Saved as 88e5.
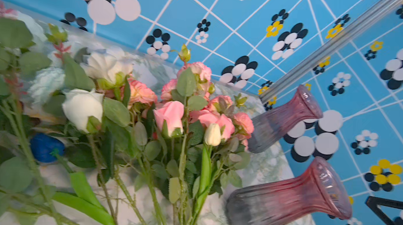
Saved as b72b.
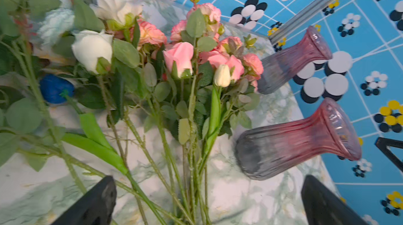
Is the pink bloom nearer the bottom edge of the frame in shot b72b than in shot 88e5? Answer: No.
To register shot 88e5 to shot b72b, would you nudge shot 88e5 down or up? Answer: Up.
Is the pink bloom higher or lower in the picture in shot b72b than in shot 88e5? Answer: Higher.
